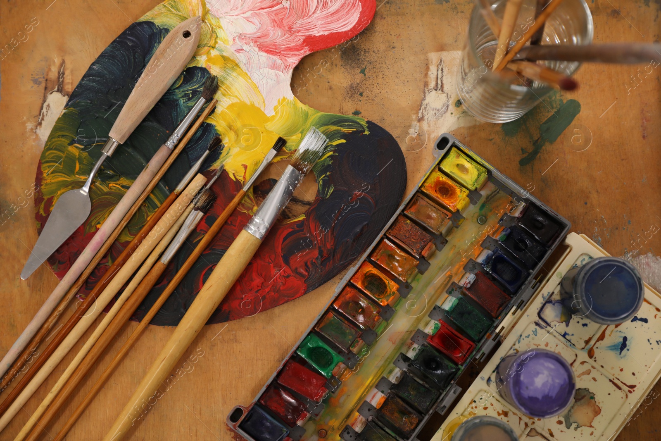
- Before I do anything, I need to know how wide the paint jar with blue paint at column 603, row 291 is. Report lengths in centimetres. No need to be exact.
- About 5 centimetres.
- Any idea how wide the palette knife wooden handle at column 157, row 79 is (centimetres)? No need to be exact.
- About 2 centimetres.
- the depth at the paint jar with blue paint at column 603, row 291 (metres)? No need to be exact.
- About 0.30 metres.
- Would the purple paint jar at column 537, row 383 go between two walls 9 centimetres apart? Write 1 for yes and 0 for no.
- 1
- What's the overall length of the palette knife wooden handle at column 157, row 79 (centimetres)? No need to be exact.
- About 10 centimetres.
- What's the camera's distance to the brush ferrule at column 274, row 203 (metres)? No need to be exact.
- About 0.33 metres.
